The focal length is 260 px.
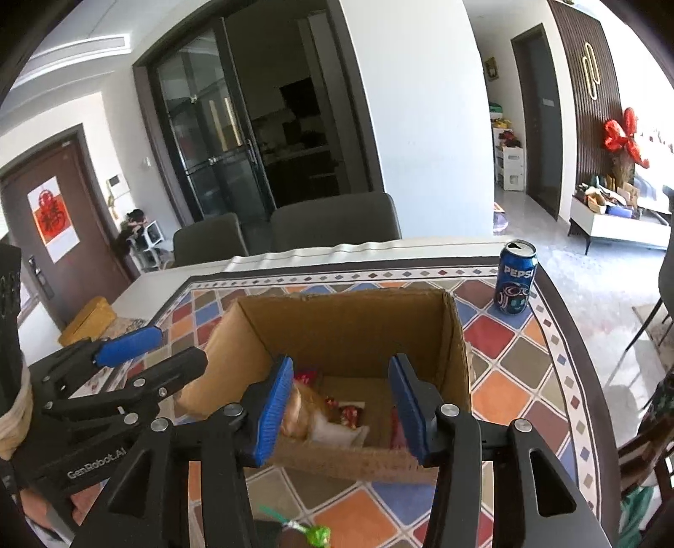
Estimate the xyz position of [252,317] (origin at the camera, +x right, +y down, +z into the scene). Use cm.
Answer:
(-10.5, 3.2, 29.5)

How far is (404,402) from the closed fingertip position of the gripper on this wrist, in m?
0.05

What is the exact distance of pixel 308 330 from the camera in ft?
0.94

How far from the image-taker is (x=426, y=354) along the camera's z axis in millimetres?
275

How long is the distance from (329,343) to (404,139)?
1.16 meters

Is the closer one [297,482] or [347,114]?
[297,482]

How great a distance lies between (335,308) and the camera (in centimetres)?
25.8

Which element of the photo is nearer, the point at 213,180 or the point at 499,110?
the point at 213,180

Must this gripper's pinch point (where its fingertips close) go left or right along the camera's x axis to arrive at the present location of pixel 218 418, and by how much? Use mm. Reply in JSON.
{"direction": "left", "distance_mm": 40}

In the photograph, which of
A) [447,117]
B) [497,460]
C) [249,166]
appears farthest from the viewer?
[249,166]

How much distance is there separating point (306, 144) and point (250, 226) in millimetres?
1978

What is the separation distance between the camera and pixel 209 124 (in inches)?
51.37

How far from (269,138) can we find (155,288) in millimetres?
3133

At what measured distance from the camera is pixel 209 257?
896mm

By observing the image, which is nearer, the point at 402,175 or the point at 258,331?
the point at 258,331

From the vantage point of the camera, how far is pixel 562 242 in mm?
1609

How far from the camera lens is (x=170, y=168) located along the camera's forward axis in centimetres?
148.9

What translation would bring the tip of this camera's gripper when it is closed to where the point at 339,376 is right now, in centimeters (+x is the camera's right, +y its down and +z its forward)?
(-0.2, 7.8, 20.7)

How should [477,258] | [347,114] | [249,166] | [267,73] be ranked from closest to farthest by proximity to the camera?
[477,258], [347,114], [249,166], [267,73]

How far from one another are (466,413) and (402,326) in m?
0.18

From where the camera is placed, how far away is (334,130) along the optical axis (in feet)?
4.41

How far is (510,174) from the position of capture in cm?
255.3

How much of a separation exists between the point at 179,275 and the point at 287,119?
3.04 m

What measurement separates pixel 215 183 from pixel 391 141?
4.045 ft

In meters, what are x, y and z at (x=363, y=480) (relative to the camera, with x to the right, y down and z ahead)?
(0.024, 0.200, 0.220)

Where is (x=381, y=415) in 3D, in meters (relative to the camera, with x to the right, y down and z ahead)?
(0.048, 0.148, 0.281)

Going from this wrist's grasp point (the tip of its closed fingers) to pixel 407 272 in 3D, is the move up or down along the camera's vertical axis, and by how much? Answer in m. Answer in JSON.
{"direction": "up", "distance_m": 0.073}
